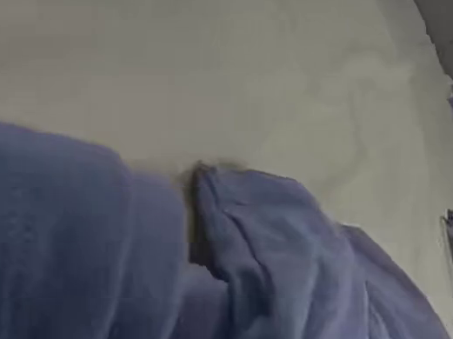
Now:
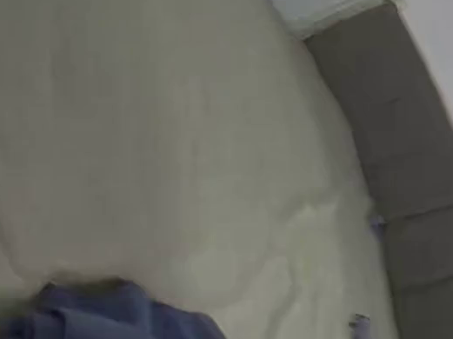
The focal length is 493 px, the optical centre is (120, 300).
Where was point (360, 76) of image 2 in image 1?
out of view
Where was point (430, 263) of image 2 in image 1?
out of view
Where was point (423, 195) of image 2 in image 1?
out of view
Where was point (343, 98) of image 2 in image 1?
out of view
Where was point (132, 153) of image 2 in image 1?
out of view
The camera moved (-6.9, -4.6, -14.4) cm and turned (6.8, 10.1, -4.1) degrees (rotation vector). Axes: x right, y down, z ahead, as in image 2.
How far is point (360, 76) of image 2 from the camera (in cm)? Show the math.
Match in image 1: out of view, so can't triangulate
Estimated depth: about 109.4 cm
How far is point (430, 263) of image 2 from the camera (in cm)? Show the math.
Match in image 1: out of view, so can't triangulate
Estimated depth: about 94.4 cm
